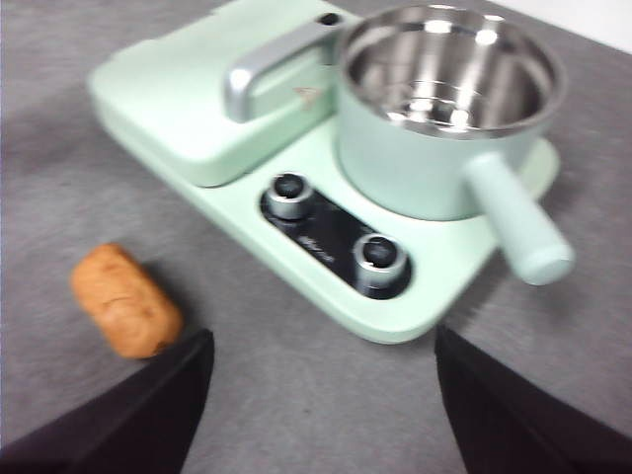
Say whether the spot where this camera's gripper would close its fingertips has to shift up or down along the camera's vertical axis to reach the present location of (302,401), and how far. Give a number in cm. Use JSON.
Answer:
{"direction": "down", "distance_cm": 8.5}

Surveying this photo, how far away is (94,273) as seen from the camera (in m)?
0.315

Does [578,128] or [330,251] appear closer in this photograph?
[330,251]

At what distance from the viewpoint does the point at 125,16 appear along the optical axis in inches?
24.62

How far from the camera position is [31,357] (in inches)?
12.74

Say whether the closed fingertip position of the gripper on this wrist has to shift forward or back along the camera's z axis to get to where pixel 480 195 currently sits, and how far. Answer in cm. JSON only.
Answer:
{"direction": "forward", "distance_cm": 16.0}

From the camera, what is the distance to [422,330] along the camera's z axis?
11.59 inches

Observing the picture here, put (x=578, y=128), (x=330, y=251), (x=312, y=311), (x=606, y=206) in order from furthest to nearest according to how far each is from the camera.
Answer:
1. (x=578, y=128)
2. (x=606, y=206)
3. (x=312, y=311)
4. (x=330, y=251)

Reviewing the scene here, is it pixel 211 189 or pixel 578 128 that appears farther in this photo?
pixel 578 128

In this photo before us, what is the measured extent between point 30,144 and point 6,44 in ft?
0.732

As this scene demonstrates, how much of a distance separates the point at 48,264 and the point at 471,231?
34.3 centimetres

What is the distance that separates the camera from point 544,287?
1.214 ft

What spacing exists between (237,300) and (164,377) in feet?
0.872

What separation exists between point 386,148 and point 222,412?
0.211 meters

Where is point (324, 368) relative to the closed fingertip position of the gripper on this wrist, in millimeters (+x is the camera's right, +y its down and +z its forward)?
(-1, 67, 201)

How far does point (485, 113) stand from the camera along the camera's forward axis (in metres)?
0.372

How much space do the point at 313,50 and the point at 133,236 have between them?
0.228 metres

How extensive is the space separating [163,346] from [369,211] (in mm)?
178

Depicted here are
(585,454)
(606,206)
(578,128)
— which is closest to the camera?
(585,454)

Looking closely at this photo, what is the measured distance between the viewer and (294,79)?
38.0 cm

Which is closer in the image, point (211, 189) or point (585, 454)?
point (585, 454)

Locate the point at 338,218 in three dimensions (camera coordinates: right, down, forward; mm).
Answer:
(11, -13, 336)

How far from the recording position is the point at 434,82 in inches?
14.99

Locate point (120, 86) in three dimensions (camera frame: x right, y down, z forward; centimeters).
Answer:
(-17.0, -12.5, 37.6)

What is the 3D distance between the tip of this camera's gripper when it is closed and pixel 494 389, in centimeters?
4.9

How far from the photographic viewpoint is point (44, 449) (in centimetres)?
7.0

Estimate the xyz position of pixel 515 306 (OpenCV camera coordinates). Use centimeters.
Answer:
(15.4, 5.7, 35.9)
